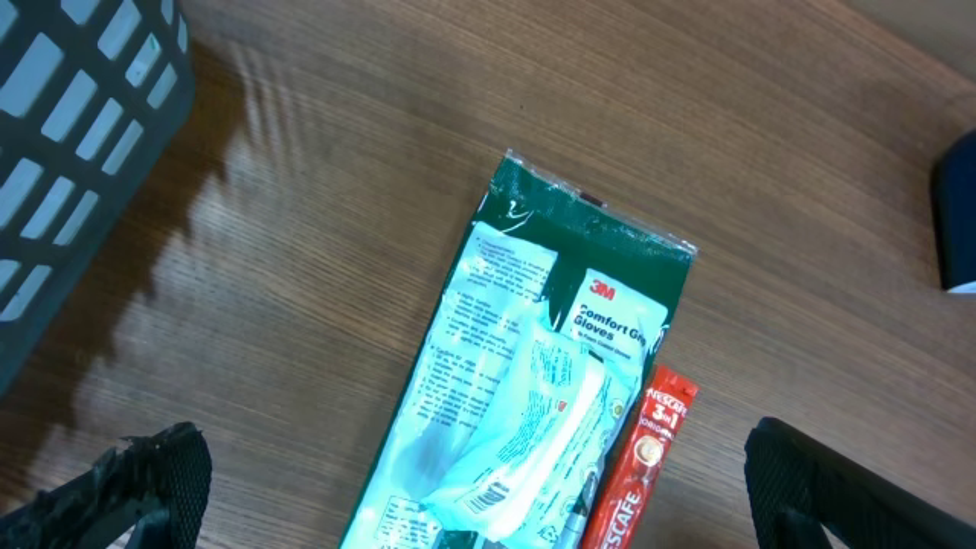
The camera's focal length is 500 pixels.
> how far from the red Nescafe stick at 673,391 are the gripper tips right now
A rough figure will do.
roughly 0.24 m
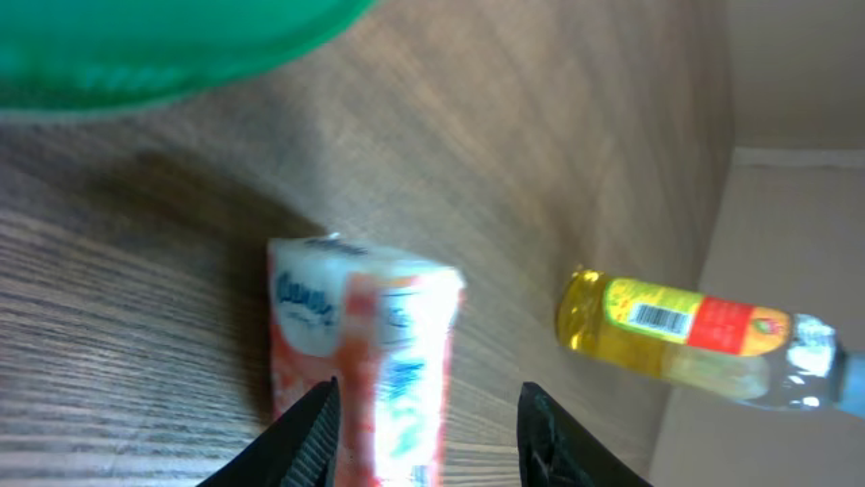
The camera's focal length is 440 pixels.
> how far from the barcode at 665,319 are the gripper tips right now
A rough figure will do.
roughly 0.20 m
